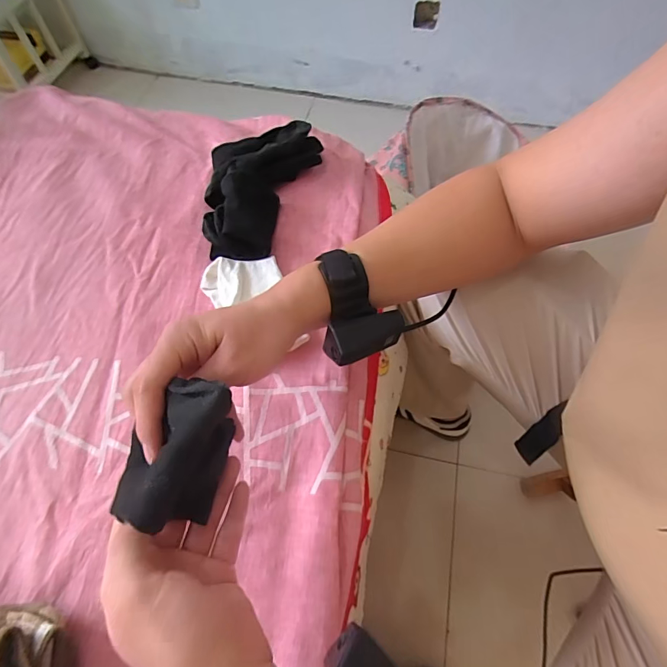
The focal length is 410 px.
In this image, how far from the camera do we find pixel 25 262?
483 millimetres

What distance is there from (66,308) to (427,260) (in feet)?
1.32

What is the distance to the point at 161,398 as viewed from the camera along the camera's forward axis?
271 mm

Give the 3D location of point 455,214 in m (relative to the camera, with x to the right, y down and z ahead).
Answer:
(0.108, -0.105, 0.358)

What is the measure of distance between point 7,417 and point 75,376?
0.07m

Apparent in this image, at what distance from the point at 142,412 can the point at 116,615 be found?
11.0cm

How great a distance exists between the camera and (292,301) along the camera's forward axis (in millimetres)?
321

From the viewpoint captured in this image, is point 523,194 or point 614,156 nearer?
point 614,156

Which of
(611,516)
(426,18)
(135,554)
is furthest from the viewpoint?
(426,18)

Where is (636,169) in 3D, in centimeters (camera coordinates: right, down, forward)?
(20.0, -10.8, 26.8)

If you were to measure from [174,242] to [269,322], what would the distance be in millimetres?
259

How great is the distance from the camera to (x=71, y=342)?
0.44m

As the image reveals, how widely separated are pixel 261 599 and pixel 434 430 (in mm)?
592

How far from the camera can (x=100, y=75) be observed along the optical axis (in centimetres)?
150.8

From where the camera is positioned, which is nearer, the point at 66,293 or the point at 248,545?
the point at 248,545

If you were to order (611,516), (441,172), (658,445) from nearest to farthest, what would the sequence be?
1. (658,445)
2. (611,516)
3. (441,172)

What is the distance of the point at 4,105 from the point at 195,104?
3.562ft

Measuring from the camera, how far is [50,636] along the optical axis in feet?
0.95

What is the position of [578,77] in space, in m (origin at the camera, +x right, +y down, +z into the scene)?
(0.878, -0.920, 1.458)

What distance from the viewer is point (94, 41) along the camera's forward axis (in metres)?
1.36

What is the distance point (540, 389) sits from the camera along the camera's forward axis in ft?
1.49

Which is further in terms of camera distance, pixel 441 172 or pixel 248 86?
pixel 248 86

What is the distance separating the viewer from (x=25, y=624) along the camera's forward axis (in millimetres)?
297
